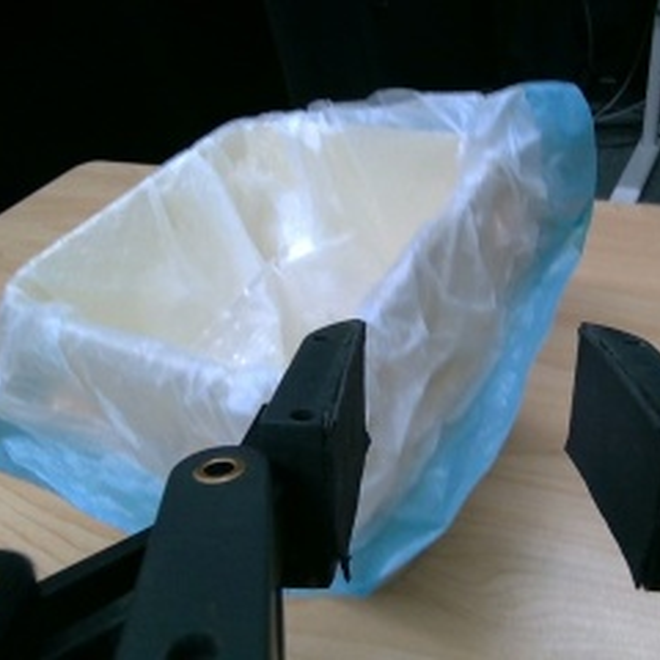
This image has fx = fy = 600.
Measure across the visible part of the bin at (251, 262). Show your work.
Physical span ≈ 19.9 cm
Edge pixels: (78, 227), (531, 363)
Span in pixels = √((531 − 78)² + (363 − 227)²) = 473 px
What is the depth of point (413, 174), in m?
0.275
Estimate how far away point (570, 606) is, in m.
0.245
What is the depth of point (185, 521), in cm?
6.0
